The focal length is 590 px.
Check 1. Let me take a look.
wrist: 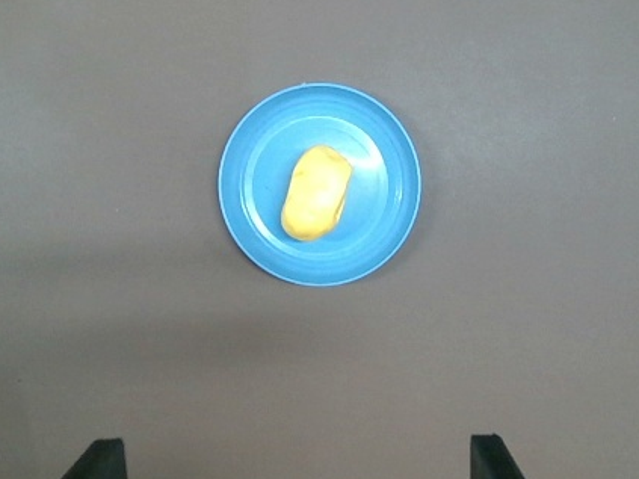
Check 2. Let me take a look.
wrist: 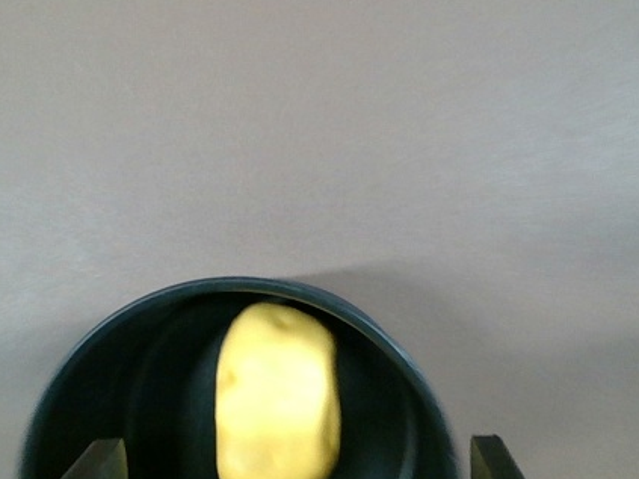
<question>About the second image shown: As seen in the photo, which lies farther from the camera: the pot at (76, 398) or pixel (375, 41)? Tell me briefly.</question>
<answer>It's pixel (375, 41).</answer>
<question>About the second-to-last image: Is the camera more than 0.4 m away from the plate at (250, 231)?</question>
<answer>yes</answer>
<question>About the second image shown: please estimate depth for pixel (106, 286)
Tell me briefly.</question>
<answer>Somewhere near 0.312 m.</answer>
